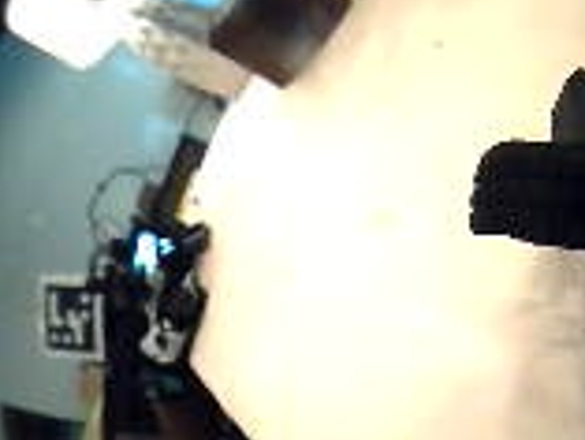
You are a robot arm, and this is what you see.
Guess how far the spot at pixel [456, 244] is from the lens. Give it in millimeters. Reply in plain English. The spot at pixel [456, 244] appears at a camera distance of 69 millimeters.
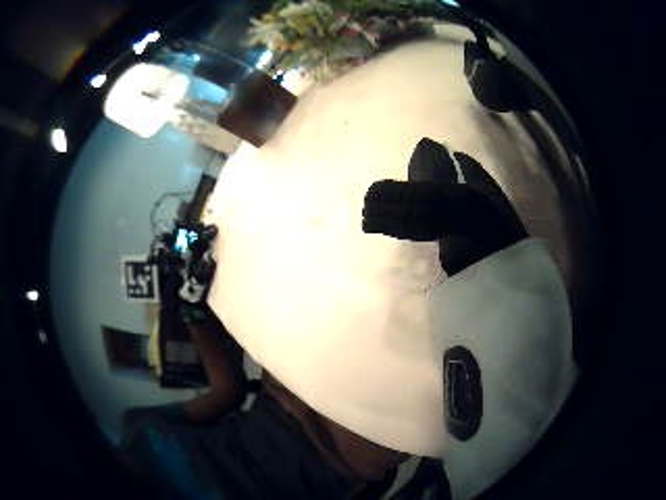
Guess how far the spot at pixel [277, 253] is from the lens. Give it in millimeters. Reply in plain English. The spot at pixel [277, 253] appears at a camera distance of 123 millimeters.
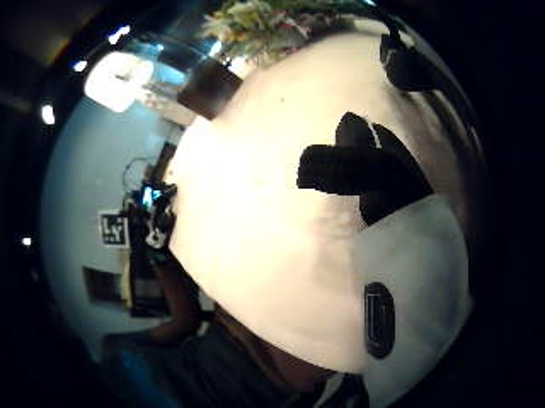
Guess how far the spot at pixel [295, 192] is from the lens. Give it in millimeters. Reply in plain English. The spot at pixel [295, 192] appears at a camera distance of 76 millimeters.
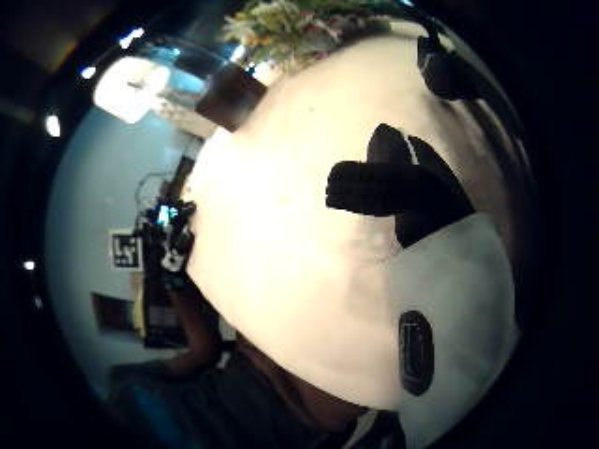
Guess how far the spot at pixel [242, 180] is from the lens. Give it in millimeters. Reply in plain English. The spot at pixel [242, 180] appears at a camera distance of 147 millimeters.
